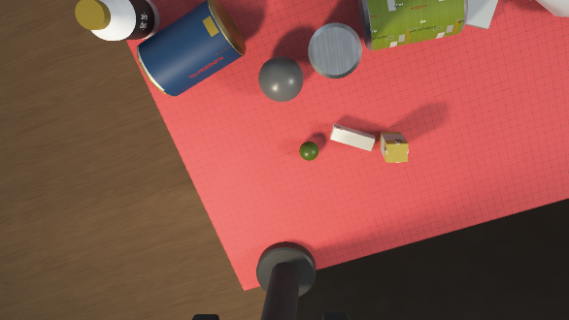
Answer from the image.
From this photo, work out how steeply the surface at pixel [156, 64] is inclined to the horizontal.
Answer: 4°
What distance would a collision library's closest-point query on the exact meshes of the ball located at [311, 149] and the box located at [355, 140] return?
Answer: 2.0 centimetres
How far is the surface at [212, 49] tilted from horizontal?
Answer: 26°
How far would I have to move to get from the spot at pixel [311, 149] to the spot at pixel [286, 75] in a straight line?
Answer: 10.8 centimetres
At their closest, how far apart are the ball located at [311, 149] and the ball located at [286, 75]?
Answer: 6.3 centimetres
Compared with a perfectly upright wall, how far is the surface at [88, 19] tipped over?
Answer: 90°
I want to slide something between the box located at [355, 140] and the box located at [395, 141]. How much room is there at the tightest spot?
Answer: 0.8 centimetres
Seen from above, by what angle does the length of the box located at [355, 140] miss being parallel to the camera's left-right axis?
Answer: 15°
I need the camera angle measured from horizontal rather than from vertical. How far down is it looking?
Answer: 71°
